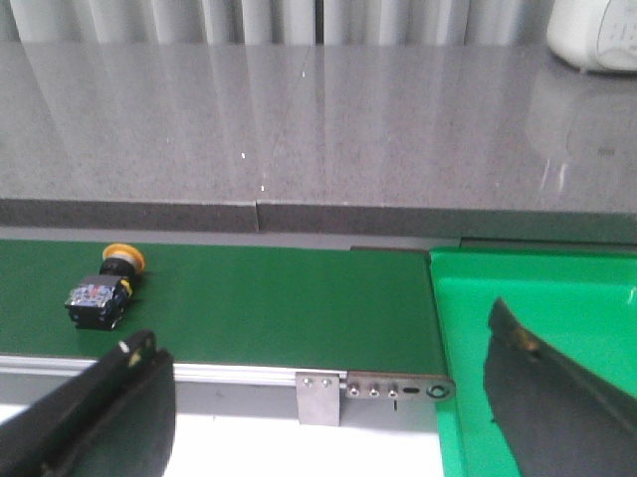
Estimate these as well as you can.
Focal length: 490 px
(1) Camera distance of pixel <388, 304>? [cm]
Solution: 42.9 cm.
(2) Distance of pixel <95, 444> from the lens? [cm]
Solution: 8.2 cm.
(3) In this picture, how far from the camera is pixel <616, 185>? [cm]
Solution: 53.6 cm.
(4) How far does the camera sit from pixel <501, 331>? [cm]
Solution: 11.0 cm.
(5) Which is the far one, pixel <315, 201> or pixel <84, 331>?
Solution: Pixel <315, 201>.
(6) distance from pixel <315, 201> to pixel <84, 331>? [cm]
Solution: 24.9 cm.
